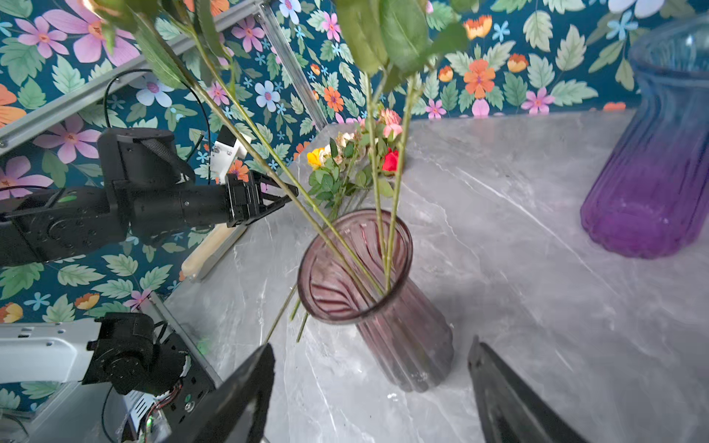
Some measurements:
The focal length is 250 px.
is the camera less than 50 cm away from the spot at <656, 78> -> Yes.
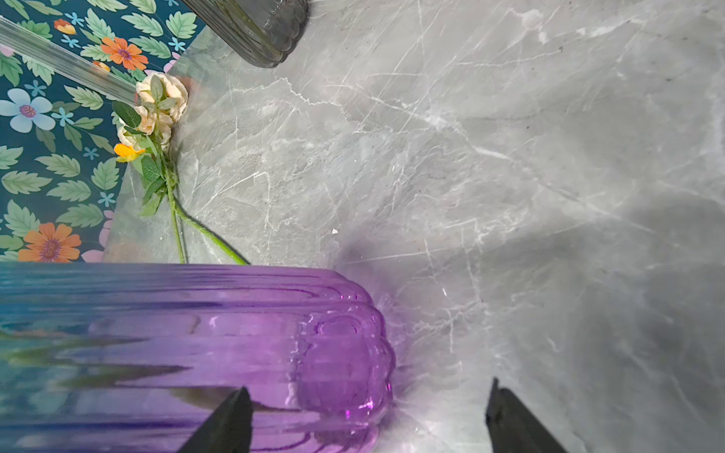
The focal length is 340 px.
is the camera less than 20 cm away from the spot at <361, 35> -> No.
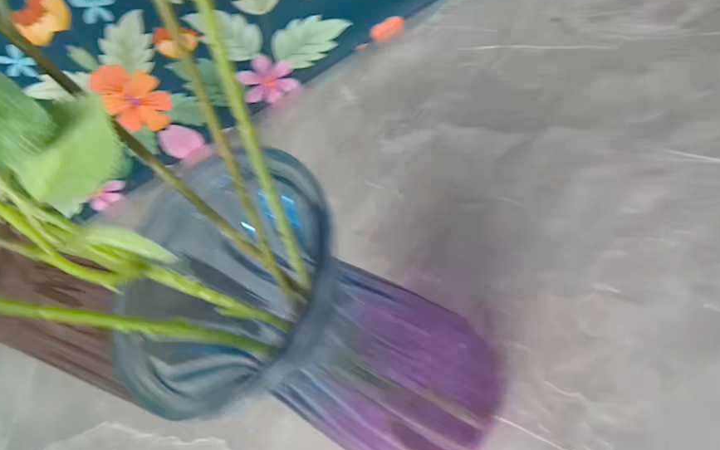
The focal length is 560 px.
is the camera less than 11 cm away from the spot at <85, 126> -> No.
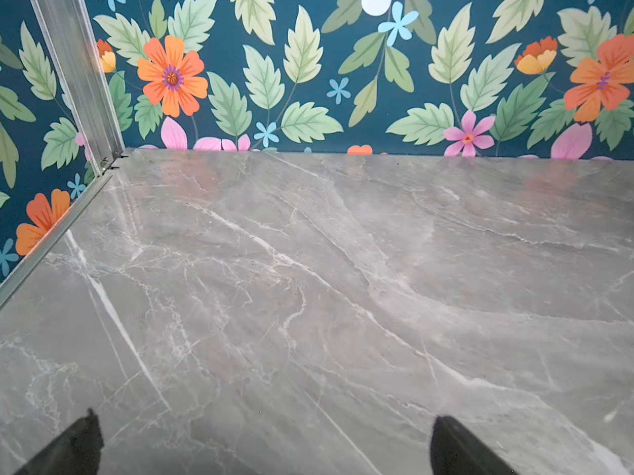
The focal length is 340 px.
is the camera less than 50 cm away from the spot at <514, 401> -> Yes.
